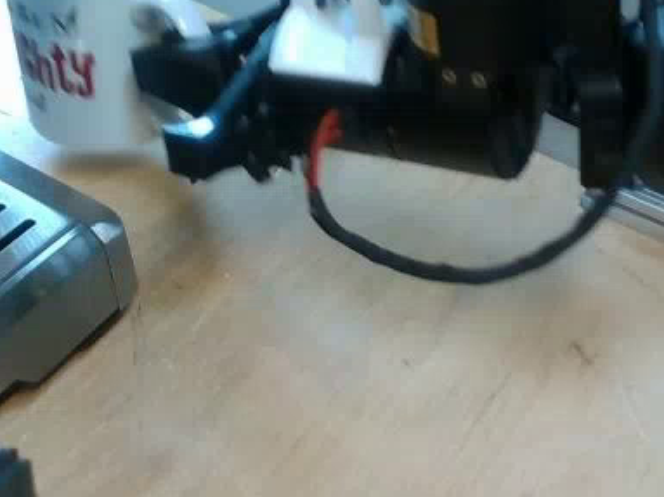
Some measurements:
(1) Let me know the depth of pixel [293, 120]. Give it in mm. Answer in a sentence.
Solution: From the viewpoint of this photo, pixel [293, 120] is 435 millimetres away.
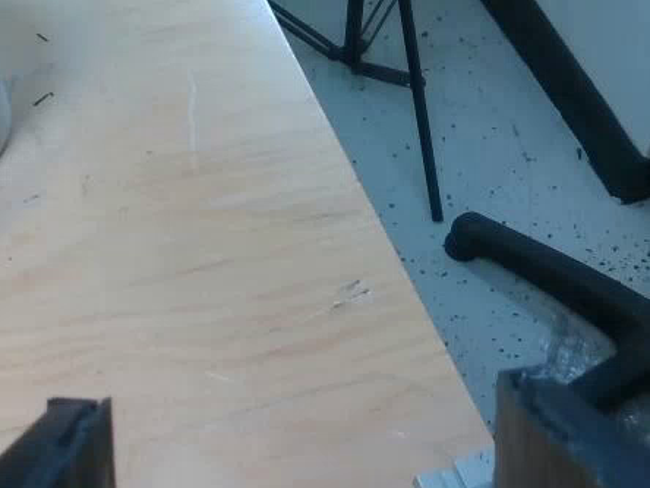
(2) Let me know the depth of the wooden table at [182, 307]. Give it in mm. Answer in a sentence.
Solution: From the viewpoint of this photo, the wooden table at [182, 307] is 321 millimetres away.
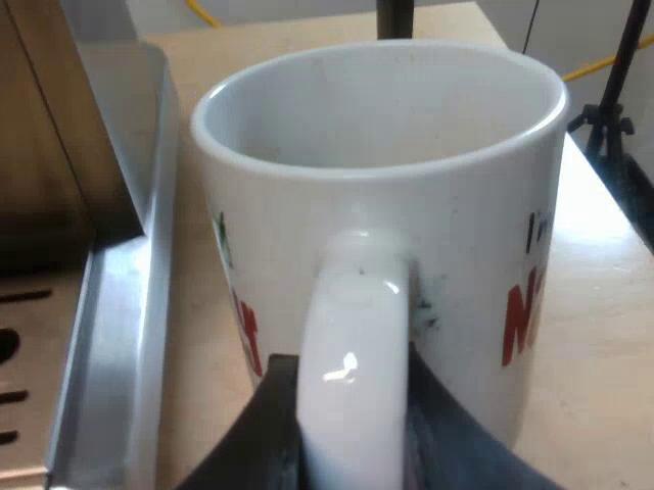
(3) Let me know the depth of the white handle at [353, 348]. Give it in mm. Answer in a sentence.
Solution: From the viewpoint of this photo, the white handle at [353, 348] is 93 millimetres away.
